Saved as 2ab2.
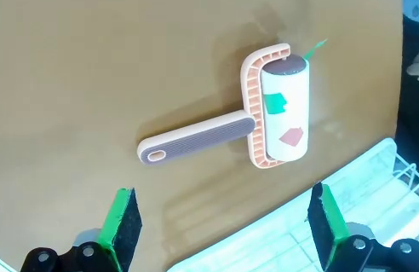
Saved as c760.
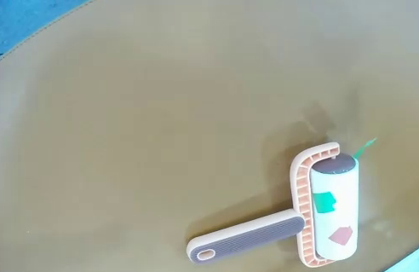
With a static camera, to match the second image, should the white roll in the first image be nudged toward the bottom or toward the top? toward the bottom
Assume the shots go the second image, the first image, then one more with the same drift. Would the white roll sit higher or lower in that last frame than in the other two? higher
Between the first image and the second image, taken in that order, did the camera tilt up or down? up
